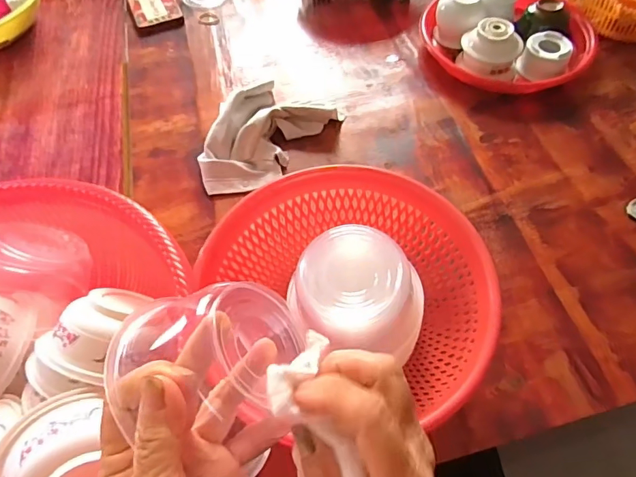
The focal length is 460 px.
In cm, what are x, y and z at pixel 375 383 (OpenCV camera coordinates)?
(2.9, 7.2, 22.9)

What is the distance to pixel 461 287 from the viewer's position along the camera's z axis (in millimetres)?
431

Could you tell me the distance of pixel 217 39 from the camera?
72.5 cm

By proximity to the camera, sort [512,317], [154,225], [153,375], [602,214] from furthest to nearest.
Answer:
[602,214] → [512,317] → [154,225] → [153,375]

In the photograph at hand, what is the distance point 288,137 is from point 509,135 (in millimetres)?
294

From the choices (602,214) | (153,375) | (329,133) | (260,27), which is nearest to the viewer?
(153,375)

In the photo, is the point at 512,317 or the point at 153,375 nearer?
the point at 153,375

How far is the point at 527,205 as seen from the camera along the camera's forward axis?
0.534 m

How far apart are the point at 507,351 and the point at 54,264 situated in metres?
0.449

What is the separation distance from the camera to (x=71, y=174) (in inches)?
23.42

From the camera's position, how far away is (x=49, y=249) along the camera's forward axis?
44.4cm

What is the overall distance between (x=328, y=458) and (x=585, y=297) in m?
0.377

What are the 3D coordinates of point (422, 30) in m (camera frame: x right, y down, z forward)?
(0.159, -0.316, 0.678)

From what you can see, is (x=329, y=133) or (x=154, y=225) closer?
(x=154, y=225)

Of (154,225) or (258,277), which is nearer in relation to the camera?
(154,225)

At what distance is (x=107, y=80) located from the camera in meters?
0.692

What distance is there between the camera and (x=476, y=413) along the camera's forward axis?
0.422m

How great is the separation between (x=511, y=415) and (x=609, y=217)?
26.6 cm

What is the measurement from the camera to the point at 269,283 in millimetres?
486

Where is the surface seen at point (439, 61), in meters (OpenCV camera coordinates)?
(0.182, -0.265, 0.671)

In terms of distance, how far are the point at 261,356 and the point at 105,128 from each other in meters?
0.513

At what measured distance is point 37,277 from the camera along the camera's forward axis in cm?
44.8

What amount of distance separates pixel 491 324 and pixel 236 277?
0.789ft
